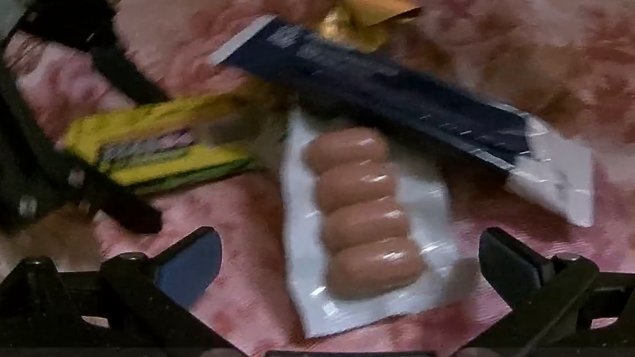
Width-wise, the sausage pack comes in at 6.4 cm.
